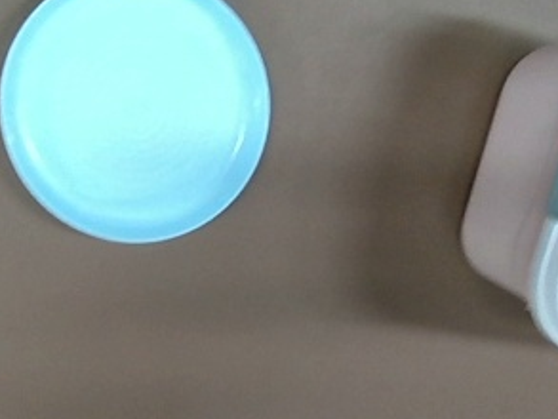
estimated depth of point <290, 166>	0.58 meters.
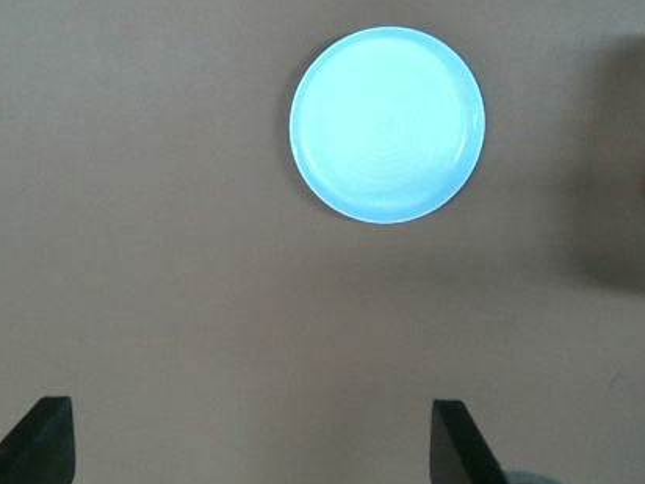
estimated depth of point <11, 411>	0.63 meters.
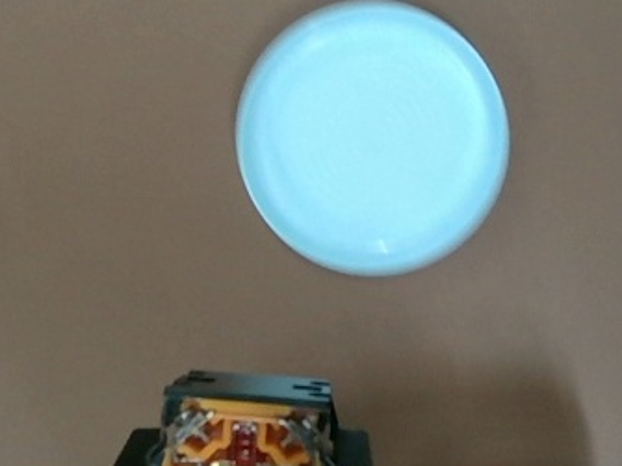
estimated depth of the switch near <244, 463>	0.14 meters.
